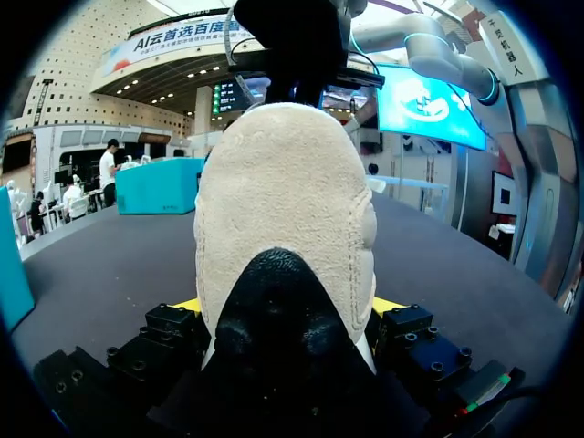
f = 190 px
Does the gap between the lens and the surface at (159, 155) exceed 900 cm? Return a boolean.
false
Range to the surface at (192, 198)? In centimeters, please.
Somewhere near 46.2 cm.
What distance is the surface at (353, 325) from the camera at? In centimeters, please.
Close to 6.7 cm.
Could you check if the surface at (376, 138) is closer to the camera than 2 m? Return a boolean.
false
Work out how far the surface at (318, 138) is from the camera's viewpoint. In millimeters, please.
Around 68 mm.
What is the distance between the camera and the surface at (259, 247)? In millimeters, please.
Approximately 66 mm.
